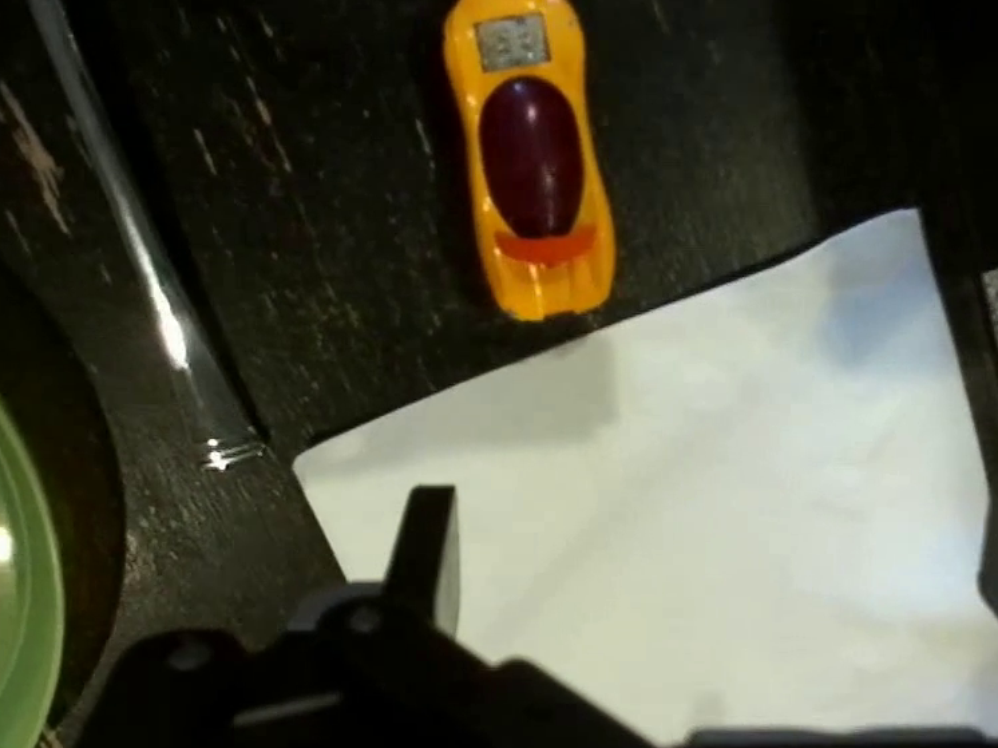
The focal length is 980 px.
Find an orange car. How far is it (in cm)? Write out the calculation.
Pixel: (533, 153)
Edge pixels: (468, 154), (590, 133)
Size in the image = √((590 − 468)² + (154 − 133)²) = 124 px
Actual size ≈ 2.7 cm
Depth = focal length × actual size ÷ size in the image = 980 × 2.7 ÷ 124 = 21.3 cm
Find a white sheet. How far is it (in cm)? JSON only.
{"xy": [735, 502], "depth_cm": 25.4}
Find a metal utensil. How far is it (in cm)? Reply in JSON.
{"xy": [138, 233], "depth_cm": 22.2}
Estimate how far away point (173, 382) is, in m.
0.23
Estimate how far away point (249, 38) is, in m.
0.21
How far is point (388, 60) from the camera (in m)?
0.22
